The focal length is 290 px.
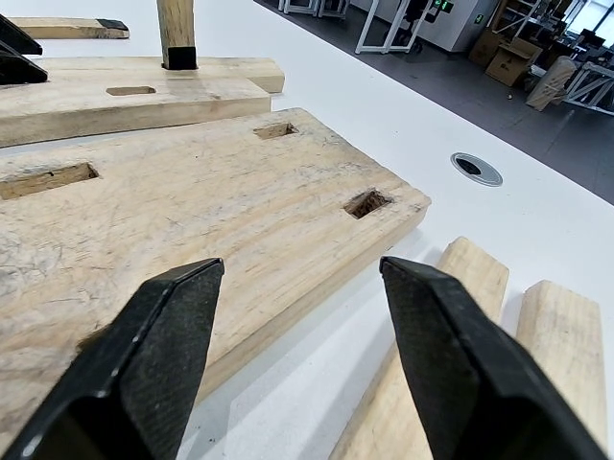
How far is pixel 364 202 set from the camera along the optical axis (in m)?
0.196

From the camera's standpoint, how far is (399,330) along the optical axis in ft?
0.285

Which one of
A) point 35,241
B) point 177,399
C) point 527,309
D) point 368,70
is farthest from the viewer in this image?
point 368,70

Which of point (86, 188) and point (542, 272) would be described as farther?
point (542, 272)

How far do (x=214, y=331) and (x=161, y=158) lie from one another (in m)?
0.107

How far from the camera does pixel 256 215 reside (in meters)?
0.150

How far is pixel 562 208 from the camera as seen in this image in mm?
304

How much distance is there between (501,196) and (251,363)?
0.288 meters

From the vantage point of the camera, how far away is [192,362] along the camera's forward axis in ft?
0.255

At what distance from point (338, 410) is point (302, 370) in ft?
0.072

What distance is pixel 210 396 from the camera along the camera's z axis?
0.116m

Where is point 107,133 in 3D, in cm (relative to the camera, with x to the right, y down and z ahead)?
(-13.7, -8.0, 20.3)

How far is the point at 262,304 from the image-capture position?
0.117 meters

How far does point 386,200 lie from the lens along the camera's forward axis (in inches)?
7.41

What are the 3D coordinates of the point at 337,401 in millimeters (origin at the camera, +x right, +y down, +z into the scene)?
(14, 67, 127)

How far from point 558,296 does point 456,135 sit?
0.833 ft

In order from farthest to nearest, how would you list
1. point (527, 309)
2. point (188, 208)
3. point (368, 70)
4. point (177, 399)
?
point (368, 70), point (527, 309), point (188, 208), point (177, 399)

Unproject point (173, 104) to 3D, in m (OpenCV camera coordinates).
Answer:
(-0.096, -0.105, 0.214)

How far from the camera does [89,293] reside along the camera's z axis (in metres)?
0.103

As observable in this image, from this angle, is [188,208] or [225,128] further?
[225,128]

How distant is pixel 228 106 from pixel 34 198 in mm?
160

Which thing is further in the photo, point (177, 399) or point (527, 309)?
point (527, 309)

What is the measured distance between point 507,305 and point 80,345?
22.8 cm
